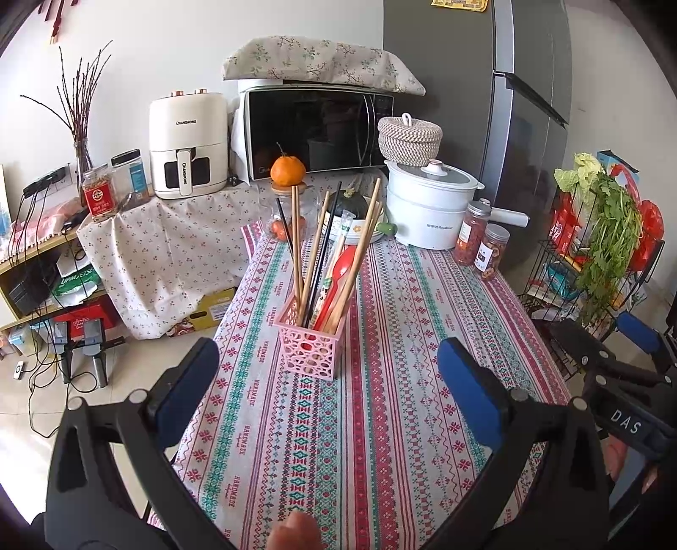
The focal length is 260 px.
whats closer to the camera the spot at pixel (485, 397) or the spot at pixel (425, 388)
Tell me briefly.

Closer: the spot at pixel (485, 397)

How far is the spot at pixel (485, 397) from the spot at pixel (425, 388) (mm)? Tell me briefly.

Best guess: 291 millimeters.

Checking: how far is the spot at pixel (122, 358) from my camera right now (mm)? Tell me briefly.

622 millimeters or so.

